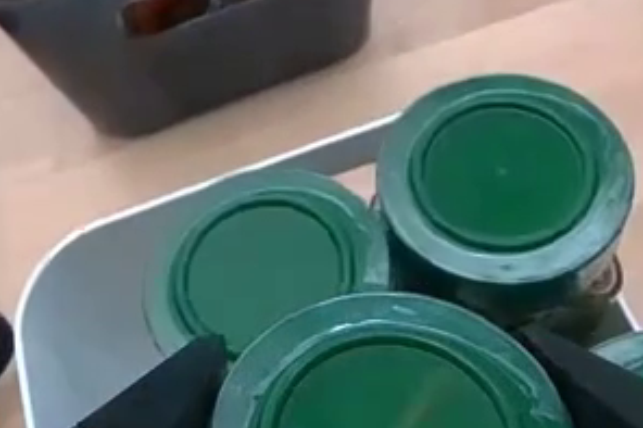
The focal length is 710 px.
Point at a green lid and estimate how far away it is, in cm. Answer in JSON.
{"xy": [502, 170], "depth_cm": 12.1}
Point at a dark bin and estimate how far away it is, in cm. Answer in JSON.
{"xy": [142, 83], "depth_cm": 25.3}
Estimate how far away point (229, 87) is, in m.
0.273
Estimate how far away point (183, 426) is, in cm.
7.6
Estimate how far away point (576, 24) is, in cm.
27.2
